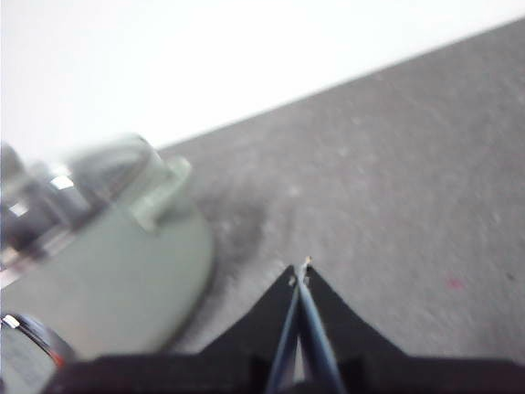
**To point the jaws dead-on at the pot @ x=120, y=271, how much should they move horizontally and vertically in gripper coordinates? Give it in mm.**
left: 133; down: 91

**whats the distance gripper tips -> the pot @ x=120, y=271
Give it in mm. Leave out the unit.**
221

